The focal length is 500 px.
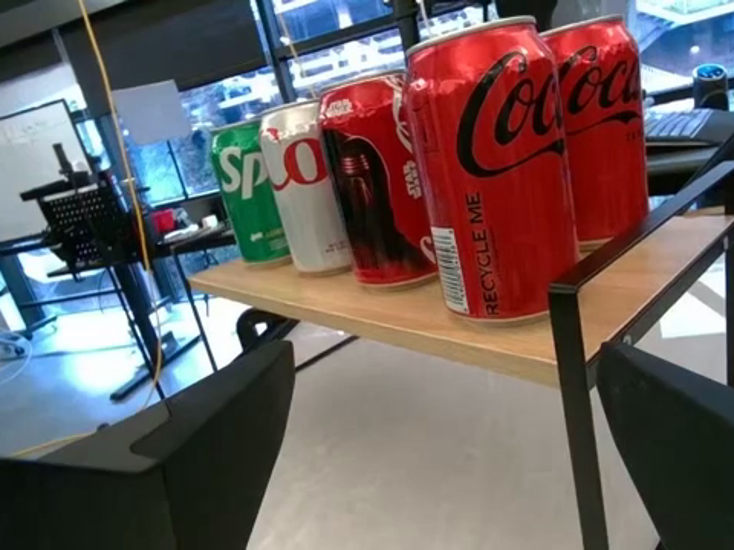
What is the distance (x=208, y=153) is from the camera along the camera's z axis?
420 millimetres

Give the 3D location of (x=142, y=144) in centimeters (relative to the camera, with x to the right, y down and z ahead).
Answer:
(-132.9, -77.7, 298.7)

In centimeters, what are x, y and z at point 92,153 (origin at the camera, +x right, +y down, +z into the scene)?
(-177.9, -78.8, 326.6)

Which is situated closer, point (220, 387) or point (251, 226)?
point (220, 387)

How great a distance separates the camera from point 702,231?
0.265m

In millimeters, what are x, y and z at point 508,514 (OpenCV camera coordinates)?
(89, 150, 305)

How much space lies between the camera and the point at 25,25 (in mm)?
3295

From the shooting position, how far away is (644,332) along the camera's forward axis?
205mm

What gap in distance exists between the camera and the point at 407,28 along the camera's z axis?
278.5cm

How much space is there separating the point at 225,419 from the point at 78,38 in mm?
4025

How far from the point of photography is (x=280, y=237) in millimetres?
418

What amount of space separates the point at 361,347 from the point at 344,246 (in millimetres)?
261

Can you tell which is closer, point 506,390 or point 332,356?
point 506,390

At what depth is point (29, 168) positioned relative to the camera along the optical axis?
3.592m

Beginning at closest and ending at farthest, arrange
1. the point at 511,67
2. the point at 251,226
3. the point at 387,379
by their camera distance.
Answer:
the point at 511,67 → the point at 251,226 → the point at 387,379

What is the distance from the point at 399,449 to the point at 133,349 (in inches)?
130.25

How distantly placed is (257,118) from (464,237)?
0.252 m

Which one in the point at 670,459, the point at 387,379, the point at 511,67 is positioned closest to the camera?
the point at 670,459

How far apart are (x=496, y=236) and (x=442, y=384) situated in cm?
29.9

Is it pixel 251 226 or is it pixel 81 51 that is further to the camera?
pixel 81 51

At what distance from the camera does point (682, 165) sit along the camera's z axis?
33.25 inches

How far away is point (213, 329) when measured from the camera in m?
3.250

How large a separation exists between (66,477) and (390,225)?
0.791 feet
